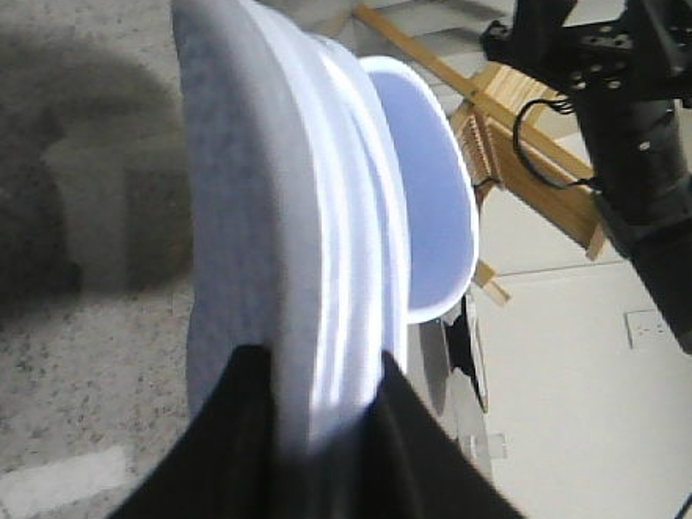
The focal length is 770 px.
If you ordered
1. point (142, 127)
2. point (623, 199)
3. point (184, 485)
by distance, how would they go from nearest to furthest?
point (184, 485) < point (142, 127) < point (623, 199)

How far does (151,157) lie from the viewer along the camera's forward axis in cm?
36.3

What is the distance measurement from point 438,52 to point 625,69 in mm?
921

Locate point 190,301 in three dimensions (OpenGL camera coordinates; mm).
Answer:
(-78, -21, -387)

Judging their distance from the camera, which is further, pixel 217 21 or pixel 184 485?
pixel 217 21

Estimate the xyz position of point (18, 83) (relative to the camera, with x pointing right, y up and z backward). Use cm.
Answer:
(-11.6, 6.2, -26.6)

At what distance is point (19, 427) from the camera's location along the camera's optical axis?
0.25m

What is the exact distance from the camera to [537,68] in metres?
0.46

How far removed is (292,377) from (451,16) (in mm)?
1175

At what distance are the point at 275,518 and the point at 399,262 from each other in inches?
1.73

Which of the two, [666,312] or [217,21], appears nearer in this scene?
[217,21]

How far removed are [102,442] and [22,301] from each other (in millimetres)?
70

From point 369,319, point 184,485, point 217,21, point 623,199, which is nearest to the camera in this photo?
point 184,485

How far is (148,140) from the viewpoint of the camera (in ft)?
1.19

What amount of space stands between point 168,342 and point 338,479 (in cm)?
27.4

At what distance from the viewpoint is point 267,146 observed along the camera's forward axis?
10.2cm

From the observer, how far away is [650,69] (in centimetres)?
41.2

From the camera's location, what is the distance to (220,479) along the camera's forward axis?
0.261 ft

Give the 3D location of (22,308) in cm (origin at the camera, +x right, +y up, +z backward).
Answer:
(-10.8, -1.6, -25.8)

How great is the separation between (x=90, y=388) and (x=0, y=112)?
0.349 feet

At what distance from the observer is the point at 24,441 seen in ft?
0.83

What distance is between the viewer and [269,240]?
0.333ft

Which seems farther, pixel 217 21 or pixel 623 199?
pixel 623 199
